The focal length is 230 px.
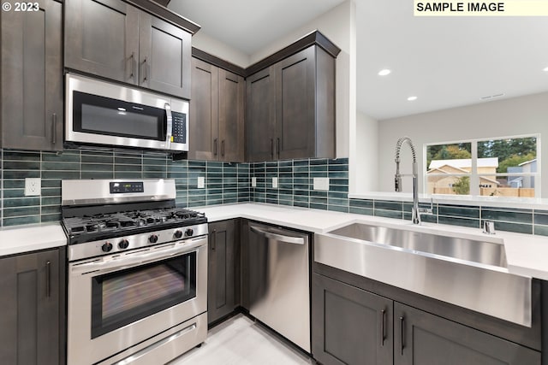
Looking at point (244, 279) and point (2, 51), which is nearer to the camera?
point (2, 51)

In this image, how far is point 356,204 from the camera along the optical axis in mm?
2010

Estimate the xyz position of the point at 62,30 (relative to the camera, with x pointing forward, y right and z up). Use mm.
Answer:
(1385, -1276, 922)

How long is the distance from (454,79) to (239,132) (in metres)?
3.86

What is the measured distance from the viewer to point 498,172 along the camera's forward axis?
16.6 ft

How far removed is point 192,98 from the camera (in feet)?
6.83

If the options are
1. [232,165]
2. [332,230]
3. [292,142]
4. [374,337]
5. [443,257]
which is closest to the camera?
[443,257]

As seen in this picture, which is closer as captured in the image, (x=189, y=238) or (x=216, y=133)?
(x=189, y=238)

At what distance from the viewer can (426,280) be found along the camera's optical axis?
1076mm

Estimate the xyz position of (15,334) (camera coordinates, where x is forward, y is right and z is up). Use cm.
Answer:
(109, -123, -72)

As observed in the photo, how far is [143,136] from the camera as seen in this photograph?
170 cm

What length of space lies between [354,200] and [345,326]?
1.00m

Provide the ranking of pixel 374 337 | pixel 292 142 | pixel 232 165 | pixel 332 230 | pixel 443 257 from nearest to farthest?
pixel 443 257
pixel 374 337
pixel 332 230
pixel 292 142
pixel 232 165

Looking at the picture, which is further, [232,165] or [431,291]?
[232,165]

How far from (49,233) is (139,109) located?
96 cm

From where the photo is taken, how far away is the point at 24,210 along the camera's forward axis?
1.52 m

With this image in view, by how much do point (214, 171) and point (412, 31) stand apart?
2.62m

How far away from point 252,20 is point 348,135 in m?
1.49

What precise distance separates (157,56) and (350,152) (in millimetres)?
1751

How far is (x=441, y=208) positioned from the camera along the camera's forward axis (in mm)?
1606

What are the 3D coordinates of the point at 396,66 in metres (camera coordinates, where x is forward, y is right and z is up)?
(3.34, 1.79, 1.70)

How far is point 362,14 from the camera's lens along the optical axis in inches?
86.7

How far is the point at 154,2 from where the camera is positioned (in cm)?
167
